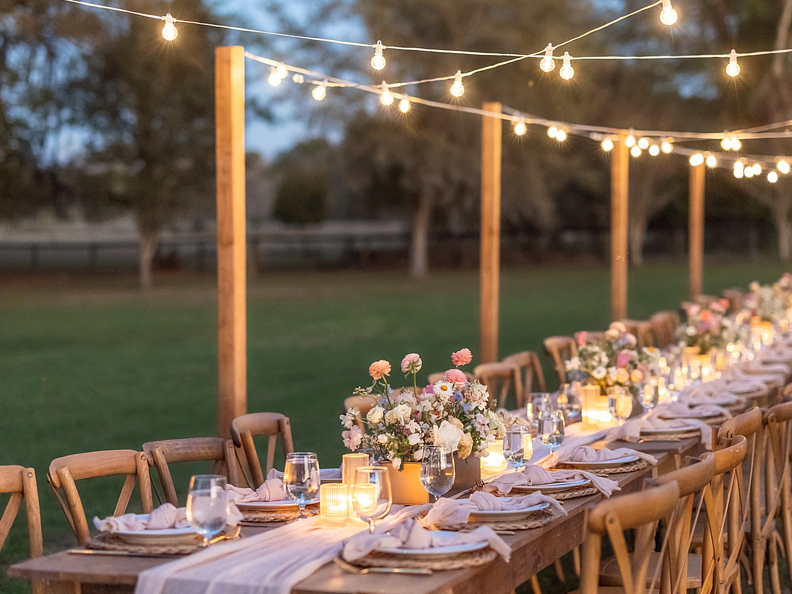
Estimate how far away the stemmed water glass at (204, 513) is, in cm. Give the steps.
Opposite edges: (207, 474), (207, 543)
Physical size ≈ 18.3 cm
Apparent size = 543 - 474 = 69 px
Focal length ≈ 1110 px
Distance from the camera = focal length · physical size / apparent size = 1110 · 18.3 / 69 = 294.4 cm
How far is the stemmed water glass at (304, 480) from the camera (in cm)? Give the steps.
Opposite edges: (301, 452), (301, 517)
Physical size ≈ 19.5 cm
Apparent size = 517 - 452 = 65 px
Distance from the camera = focal length · physical size / apparent size = 1110 · 19.5 / 65 = 333.0 cm
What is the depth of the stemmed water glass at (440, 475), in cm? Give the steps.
Opposite edges: (440, 445), (437, 499)
Physical size ≈ 16.4 cm
Apparent size = √((440 - 437)² + (499 - 445)²) = 54 px
Distance from the camera = focal length · physical size / apparent size = 1110 · 16.4 / 54 = 337.1 cm
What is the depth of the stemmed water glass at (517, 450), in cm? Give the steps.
Opposite edges: (519, 425), (519, 470)
Physical size ≈ 16.4 cm
Apparent size = 470 - 425 = 45 px
Distance from the camera = focal length · physical size / apparent size = 1110 · 16.4 / 45 = 404.5 cm
